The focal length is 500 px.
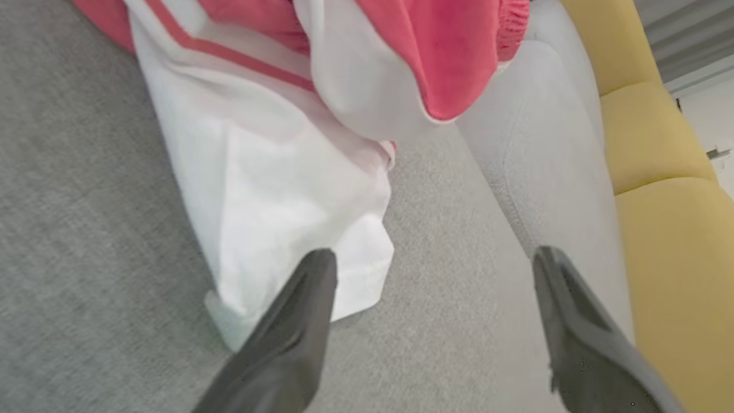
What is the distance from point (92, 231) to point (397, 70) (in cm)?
9.4

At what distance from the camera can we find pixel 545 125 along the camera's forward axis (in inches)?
33.96

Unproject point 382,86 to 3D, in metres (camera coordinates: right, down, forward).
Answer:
(0.005, -0.037, 0.154)

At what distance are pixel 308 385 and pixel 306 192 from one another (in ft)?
0.264

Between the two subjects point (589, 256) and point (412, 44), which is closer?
point (412, 44)

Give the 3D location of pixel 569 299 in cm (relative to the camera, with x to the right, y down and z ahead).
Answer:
(3.6, 1.6, 8.4)

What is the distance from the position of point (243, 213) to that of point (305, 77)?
0.053 metres

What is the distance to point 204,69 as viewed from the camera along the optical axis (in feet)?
0.473

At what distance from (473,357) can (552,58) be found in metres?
1.270

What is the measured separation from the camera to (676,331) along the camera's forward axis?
3.163ft

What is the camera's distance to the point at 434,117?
16.0cm

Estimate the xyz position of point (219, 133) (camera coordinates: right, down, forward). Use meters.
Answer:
(-0.039, -0.020, 0.141)

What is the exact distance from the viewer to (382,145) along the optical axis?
0.680 feet

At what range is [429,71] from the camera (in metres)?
0.161

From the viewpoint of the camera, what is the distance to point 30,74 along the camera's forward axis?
0.141 m

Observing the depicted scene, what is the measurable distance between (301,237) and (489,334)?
0.581 feet

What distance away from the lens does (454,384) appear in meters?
0.241

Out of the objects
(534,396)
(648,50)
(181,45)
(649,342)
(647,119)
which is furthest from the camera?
(648,50)

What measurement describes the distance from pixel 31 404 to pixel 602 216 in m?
1.008

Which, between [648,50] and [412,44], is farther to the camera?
[648,50]

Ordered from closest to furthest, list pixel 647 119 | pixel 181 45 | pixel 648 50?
pixel 181 45, pixel 647 119, pixel 648 50

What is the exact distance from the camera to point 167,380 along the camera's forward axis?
141 mm

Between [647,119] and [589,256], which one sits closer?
[589,256]
